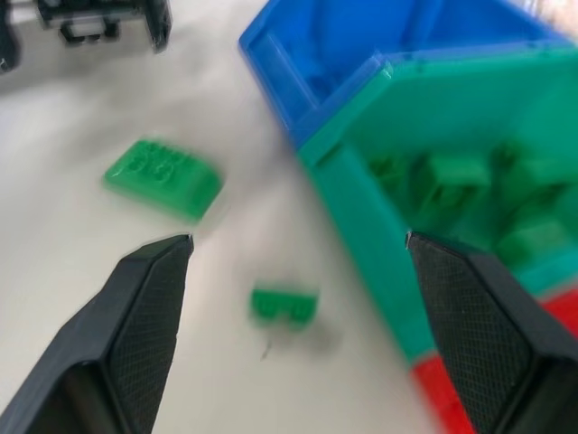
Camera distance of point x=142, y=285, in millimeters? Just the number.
68
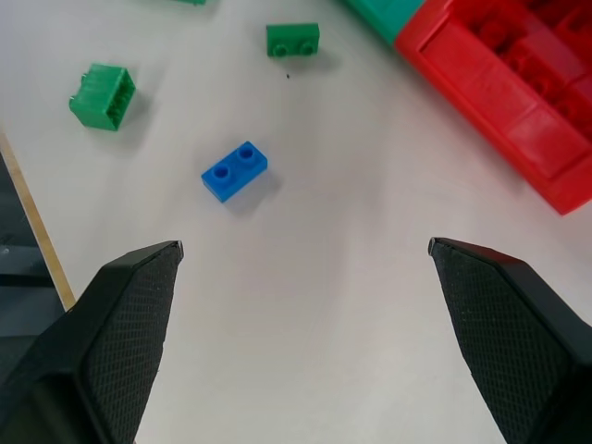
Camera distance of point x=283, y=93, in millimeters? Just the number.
224
